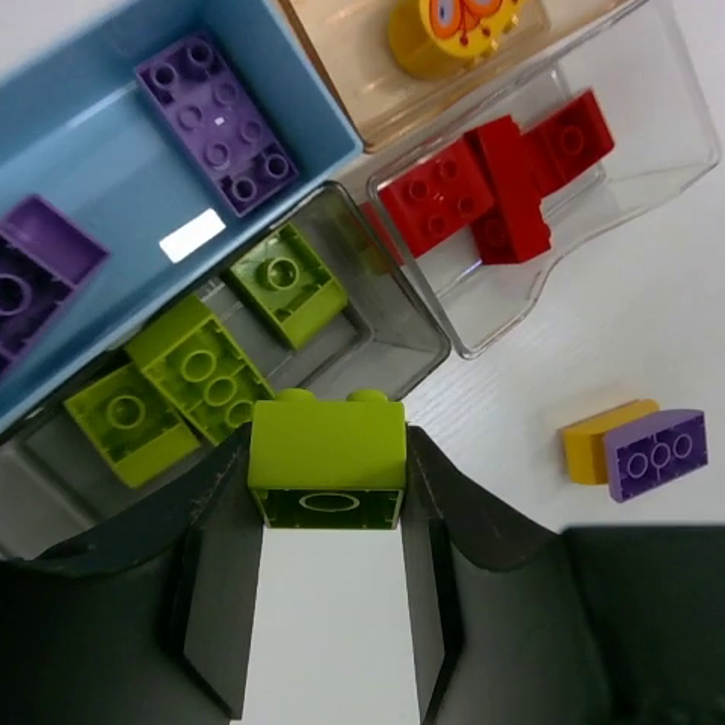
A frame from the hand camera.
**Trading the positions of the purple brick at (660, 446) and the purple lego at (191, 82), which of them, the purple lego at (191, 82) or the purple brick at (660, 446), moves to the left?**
the purple brick

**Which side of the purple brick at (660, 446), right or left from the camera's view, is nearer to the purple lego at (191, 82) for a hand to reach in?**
left

